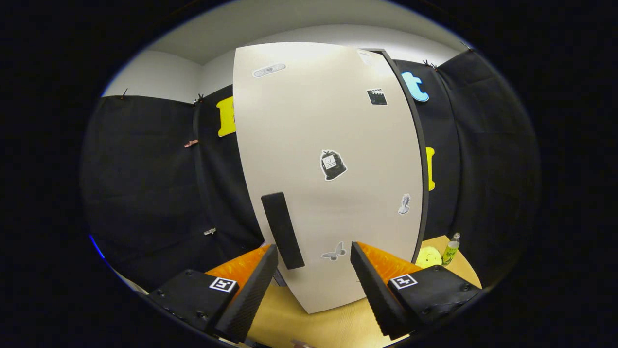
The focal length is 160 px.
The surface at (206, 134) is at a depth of 0.83m.
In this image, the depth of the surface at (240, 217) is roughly 0.82m.
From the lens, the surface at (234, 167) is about 0.82m away.
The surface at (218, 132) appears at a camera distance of 0.82m.
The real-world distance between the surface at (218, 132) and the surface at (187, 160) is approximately 0.27m.
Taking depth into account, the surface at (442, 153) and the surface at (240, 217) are 1.24m apart.
